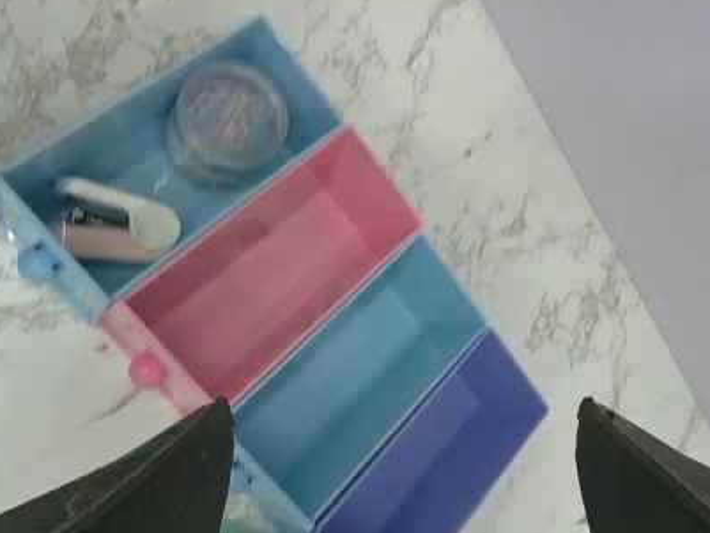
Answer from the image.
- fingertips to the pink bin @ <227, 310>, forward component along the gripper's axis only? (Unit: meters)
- around 0.195 metres
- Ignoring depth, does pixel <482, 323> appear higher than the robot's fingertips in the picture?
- yes
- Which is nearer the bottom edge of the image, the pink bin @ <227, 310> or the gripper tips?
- the gripper tips
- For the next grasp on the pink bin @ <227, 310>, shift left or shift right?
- left
